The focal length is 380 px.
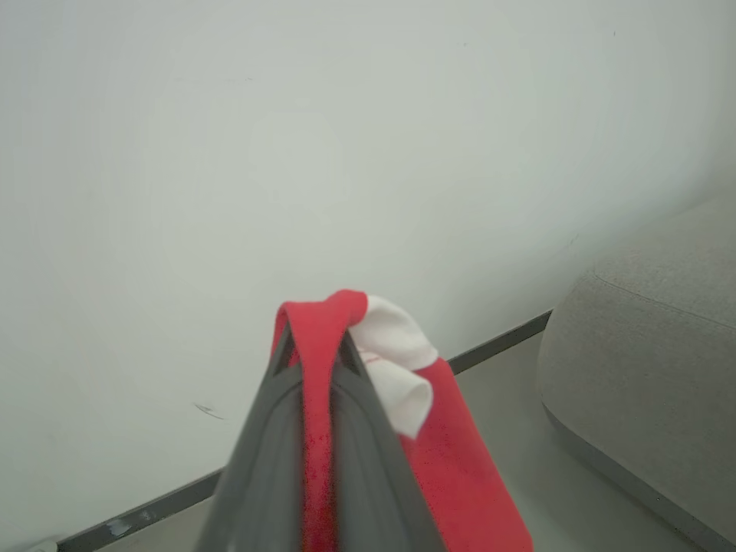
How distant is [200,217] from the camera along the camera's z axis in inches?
19.90

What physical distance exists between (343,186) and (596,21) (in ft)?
1.87

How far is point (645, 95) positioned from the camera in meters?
0.86

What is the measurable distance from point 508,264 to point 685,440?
462 mm

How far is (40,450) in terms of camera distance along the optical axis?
48.9 centimetres

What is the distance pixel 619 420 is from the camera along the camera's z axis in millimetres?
507

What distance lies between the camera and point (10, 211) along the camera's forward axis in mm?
396

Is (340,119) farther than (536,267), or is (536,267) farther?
(536,267)

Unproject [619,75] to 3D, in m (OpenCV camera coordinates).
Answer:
(0.502, -0.401, 0.800)

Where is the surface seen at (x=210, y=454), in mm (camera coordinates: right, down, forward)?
(-287, 328, 639)

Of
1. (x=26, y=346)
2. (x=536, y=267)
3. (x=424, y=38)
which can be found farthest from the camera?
(x=536, y=267)

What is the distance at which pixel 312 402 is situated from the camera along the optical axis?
2.85 inches

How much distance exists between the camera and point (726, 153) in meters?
1.12

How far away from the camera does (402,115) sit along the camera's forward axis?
60.3cm

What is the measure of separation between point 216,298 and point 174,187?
0.17 metres

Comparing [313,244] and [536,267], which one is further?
[536,267]

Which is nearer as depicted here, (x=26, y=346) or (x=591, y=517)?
(x=26, y=346)

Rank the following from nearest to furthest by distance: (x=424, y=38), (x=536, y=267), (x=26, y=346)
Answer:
(x=26, y=346) < (x=424, y=38) < (x=536, y=267)

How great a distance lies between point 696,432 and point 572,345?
0.17 m

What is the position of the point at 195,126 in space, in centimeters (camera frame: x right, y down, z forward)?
(-22.4, -19.5, 46.7)

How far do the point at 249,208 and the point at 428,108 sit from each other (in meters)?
0.33

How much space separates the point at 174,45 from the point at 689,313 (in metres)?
0.67

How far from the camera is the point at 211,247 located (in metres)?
0.53
